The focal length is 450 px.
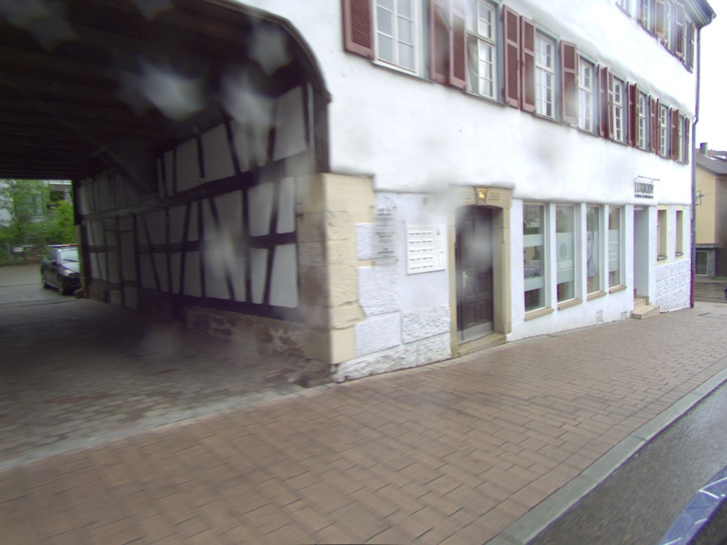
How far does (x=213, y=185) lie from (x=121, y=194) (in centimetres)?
483

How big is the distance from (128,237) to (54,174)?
11.0ft

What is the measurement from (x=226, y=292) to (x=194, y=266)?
1.20 m

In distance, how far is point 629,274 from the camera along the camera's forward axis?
11926mm

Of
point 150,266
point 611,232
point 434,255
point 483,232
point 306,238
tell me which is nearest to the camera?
point 306,238

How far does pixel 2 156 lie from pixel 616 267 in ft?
47.2

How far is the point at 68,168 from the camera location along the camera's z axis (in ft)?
37.1

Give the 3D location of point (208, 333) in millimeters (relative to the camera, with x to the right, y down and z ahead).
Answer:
(-2689, 1016, 7743)

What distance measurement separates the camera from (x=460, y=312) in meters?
7.21

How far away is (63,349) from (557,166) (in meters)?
9.09

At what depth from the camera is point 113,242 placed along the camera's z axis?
1147 centimetres

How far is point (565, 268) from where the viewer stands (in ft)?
31.5

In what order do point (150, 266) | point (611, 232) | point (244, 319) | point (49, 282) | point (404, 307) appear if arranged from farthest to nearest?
point (49, 282) > point (611, 232) > point (150, 266) > point (244, 319) > point (404, 307)

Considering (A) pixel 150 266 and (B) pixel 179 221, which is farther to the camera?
(A) pixel 150 266

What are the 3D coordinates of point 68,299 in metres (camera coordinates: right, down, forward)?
(-8.85, 0.76, 13.28)

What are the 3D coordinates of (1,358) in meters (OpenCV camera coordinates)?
(-5.14, 1.17, 6.27)

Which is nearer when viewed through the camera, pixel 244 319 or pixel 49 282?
pixel 244 319

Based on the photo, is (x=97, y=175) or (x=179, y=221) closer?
(x=179, y=221)

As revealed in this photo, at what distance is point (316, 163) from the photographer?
5045 millimetres

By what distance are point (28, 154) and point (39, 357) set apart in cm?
523

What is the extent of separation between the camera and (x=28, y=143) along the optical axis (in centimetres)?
806

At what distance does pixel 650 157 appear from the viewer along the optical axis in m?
12.7

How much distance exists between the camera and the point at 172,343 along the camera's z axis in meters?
7.13
